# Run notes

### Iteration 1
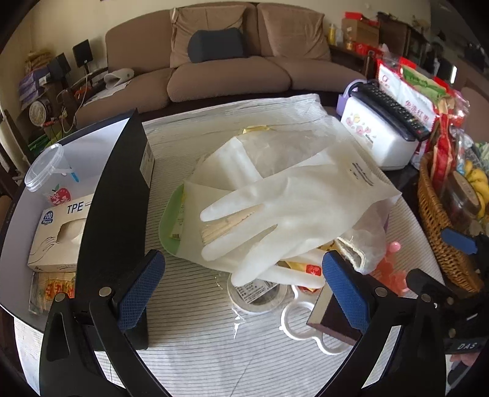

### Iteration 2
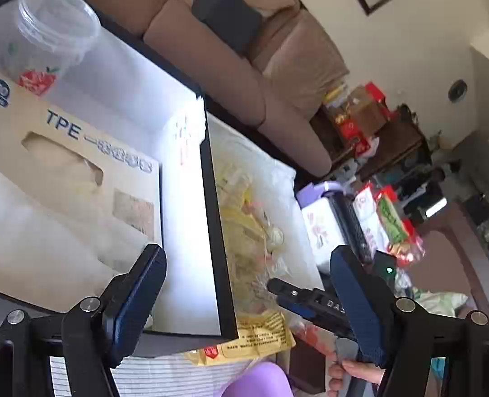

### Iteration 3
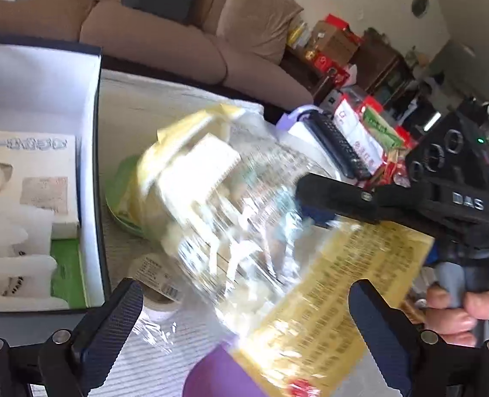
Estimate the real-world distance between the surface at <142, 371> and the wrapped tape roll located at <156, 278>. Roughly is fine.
0.09 m.
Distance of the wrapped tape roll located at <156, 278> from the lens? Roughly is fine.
0.22 m.
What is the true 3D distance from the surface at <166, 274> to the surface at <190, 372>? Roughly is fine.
0.09 m.
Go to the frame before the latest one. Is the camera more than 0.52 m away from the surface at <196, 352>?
No.
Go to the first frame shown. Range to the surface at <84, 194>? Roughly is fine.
0.27 m.
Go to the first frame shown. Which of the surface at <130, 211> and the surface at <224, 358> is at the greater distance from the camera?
The surface at <130, 211>.
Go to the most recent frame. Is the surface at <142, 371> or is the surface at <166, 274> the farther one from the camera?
The surface at <166, 274>.
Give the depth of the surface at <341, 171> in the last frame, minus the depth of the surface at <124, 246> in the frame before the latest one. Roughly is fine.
0.27 m.
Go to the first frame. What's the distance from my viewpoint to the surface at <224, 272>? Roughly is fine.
0.20 m.
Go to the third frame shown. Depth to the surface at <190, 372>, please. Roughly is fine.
0.20 m.
